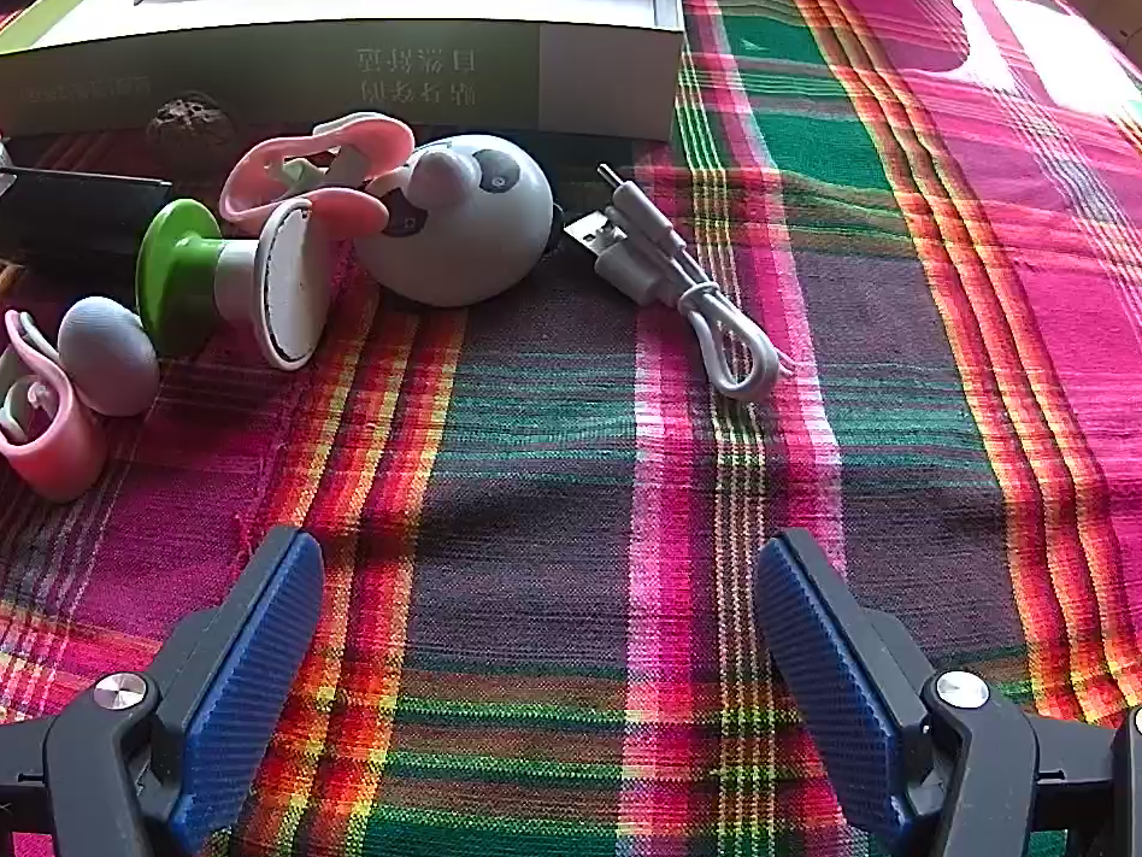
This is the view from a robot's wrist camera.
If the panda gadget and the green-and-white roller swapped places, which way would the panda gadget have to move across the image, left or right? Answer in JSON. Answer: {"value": "left"}
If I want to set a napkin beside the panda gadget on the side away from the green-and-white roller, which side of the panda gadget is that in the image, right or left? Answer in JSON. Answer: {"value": "right"}
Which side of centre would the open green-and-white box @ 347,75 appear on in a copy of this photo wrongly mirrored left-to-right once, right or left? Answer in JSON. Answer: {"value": "right"}
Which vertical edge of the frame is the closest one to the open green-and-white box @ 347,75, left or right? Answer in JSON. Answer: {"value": "left"}
